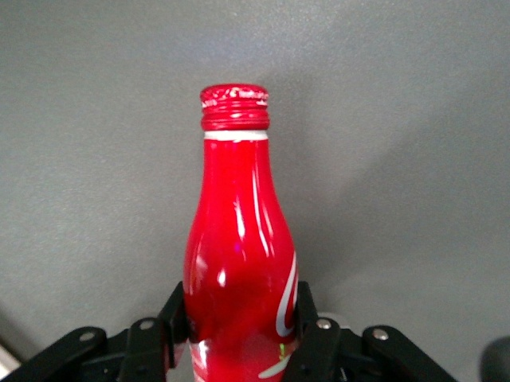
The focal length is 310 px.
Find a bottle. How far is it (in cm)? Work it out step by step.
Pixel: (240, 282)
Endpoints: (190, 232), (289, 232)
Span in pixels = 289 − 190 = 99 px
True span ≈ 3.8 cm
Distance = focal length × true span ÷ span in pixels = 310 × 3.8 ÷ 99 = 11.9 cm
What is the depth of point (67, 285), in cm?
17.1
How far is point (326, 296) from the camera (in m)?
0.172
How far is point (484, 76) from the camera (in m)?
0.155
